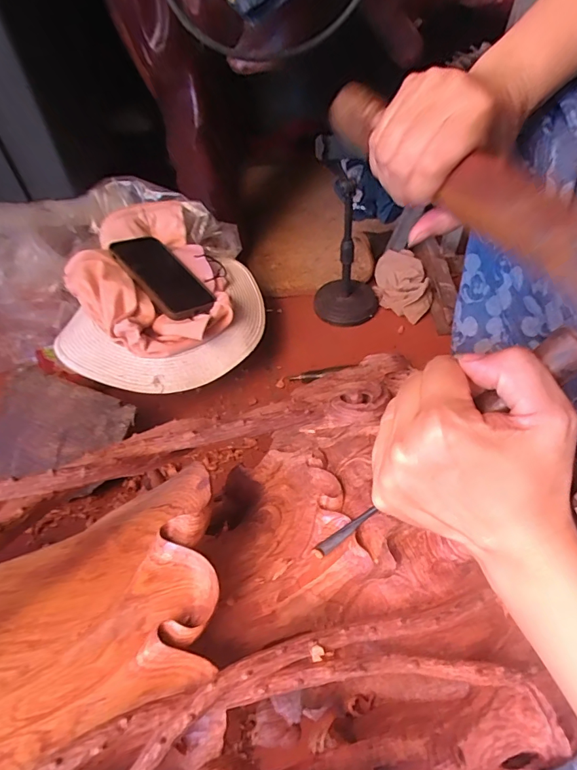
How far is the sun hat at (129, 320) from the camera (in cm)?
63.1
